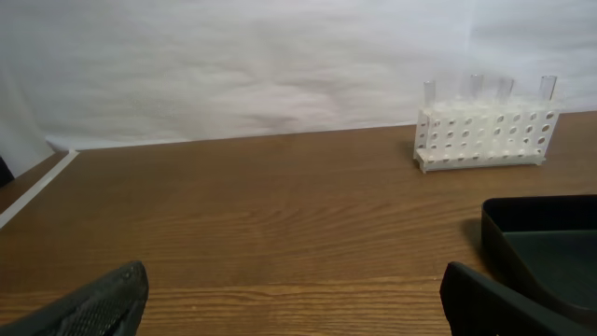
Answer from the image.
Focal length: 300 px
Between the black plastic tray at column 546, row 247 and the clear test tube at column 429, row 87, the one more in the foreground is the black plastic tray.
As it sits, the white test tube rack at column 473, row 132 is 9.3 centimetres tall.
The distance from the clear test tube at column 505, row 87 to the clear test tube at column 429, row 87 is 15.0 centimetres.
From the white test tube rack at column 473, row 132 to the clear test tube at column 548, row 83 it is 29.1 centimetres.
